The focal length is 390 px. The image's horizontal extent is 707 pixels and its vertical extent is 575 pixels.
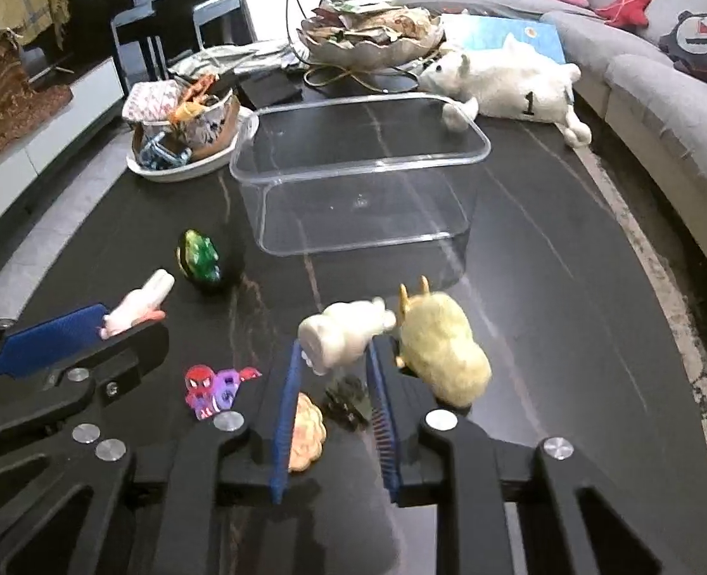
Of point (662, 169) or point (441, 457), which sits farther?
point (662, 169)

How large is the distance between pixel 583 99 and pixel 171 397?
1686 mm

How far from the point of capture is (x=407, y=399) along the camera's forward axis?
0.092 m

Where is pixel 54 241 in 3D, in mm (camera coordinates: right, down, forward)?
(-1027, -128, 1045)

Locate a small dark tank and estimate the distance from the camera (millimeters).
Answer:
(350, 400), 250 millimeters

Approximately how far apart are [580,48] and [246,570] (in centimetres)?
169.0

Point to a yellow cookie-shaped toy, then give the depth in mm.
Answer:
(308, 432), 245 mm

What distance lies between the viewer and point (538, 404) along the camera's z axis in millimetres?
261

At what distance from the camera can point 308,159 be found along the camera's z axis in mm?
448

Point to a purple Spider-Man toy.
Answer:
[215, 387]

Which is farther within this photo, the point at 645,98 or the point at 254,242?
the point at 645,98

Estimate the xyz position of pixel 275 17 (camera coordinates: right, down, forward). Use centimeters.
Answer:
(-53.4, -189.6, 223.5)

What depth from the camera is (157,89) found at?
47.2 cm

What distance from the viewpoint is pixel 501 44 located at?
1.970ft

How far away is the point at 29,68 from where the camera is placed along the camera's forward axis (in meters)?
1.092

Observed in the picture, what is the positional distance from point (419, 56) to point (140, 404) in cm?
65.7

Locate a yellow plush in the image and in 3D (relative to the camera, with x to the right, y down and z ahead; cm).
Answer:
(443, 349), at (5.8, 4.1, 24.5)

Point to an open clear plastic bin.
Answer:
(361,175)

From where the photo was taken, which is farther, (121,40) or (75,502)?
(121,40)

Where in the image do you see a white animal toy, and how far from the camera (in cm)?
(345, 333), 11.9 cm

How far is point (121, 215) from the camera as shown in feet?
1.431

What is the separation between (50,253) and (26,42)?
0.952 m

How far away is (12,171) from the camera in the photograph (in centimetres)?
89.7
